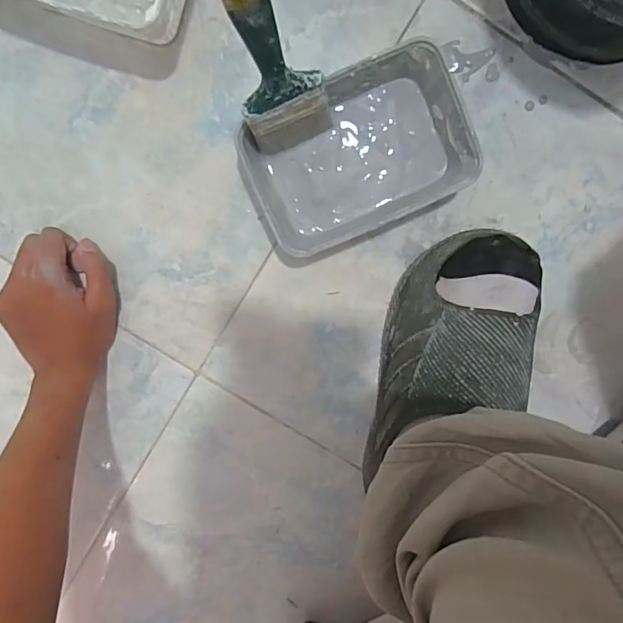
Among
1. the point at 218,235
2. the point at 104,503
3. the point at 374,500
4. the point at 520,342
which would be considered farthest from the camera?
the point at 104,503

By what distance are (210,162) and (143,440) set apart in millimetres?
274

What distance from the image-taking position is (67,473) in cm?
35.2

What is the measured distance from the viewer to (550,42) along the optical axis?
393 mm

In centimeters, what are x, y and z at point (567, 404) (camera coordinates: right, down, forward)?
(24.4, 8.8, 45.8)

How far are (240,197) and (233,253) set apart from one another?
0.05 meters

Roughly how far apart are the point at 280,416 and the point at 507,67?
1.216ft

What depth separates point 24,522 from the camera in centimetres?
30.1

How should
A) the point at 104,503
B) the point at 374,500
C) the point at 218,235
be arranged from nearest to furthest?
the point at 374,500 → the point at 218,235 → the point at 104,503

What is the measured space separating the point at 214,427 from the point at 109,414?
102 mm

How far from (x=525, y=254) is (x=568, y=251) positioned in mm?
83

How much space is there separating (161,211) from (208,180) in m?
0.05

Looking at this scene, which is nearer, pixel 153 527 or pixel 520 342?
pixel 520 342

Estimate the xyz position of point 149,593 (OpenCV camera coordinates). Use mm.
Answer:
(-169, 294, 502)

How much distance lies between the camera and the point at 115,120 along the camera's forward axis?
42.9 cm

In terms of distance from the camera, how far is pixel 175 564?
1.636ft

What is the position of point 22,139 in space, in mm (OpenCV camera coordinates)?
(-259, -154, 432)

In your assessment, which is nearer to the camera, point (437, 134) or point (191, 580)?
point (437, 134)

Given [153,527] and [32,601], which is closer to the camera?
[32,601]

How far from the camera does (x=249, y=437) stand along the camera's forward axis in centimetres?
47.1

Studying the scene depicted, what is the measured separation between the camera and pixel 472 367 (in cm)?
37.7

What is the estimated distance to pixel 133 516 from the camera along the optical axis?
485 millimetres

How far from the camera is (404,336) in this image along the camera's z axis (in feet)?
1.32
